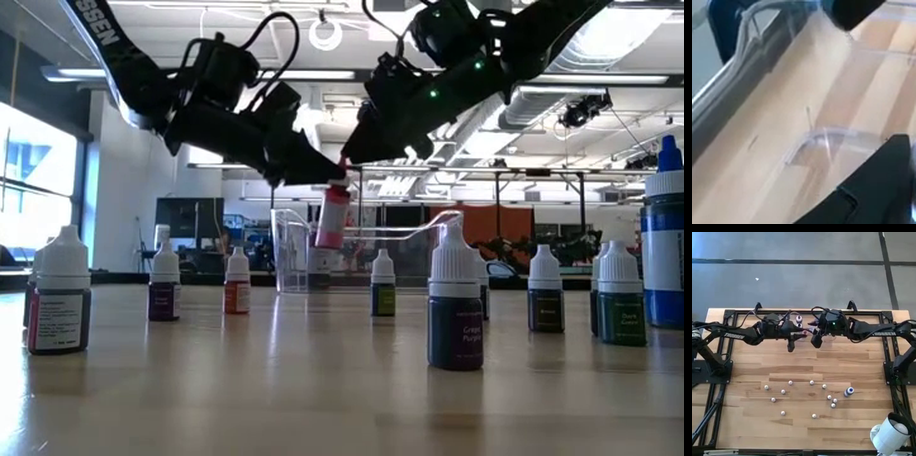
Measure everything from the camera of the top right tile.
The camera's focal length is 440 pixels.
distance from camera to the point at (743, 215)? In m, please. about 0.299 m
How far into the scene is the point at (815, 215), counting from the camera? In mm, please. about 69 mm
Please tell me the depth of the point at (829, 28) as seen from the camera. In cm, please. about 46.0 cm
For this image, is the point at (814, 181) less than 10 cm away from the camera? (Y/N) N
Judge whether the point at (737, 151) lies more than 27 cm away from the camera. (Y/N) Y
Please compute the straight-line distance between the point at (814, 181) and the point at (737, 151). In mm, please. about 67 mm
